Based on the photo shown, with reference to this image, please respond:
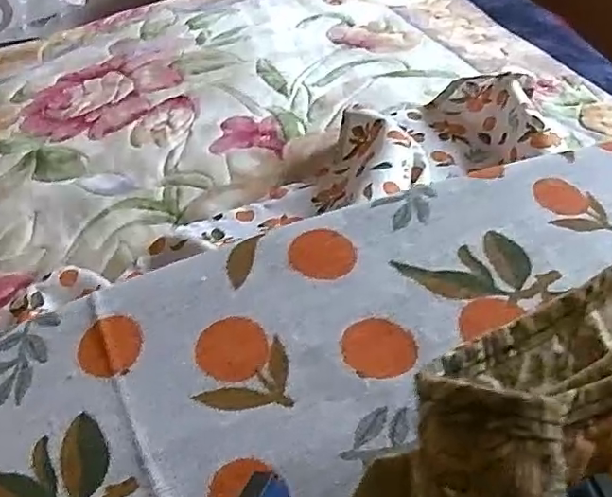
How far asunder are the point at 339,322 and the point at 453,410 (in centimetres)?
6.4

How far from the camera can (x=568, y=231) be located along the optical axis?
7.18 inches

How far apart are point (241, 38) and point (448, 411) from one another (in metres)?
0.930

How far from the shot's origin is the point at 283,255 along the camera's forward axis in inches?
6.99

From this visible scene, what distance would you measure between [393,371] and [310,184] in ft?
1.595

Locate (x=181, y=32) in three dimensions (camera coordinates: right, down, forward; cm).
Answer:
(-23.1, -38.0, 97.1)

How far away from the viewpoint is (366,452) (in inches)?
5.06

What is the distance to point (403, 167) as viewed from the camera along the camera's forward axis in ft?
1.783

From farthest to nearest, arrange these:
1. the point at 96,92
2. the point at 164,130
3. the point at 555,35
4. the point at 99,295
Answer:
1. the point at 555,35
2. the point at 96,92
3. the point at 164,130
4. the point at 99,295

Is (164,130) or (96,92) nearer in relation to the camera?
(164,130)

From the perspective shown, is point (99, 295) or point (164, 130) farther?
point (164, 130)

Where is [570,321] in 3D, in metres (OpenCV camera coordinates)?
(0.063, 0.016, 0.129)

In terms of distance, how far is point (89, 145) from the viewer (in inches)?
28.77

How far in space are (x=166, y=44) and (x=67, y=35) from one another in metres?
0.257

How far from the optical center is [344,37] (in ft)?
3.020

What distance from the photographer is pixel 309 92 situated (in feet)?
2.583

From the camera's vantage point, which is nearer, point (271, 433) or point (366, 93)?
point (271, 433)

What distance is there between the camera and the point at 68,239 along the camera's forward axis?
60.3 centimetres

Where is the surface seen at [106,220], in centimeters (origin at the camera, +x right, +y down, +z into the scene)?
(-22.0, -3.6, 61.8)

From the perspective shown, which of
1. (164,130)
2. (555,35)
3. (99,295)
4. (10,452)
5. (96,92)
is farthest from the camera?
(555,35)

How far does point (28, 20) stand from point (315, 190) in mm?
1415

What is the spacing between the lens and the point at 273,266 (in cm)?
17.5

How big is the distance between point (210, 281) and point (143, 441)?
0.054 metres
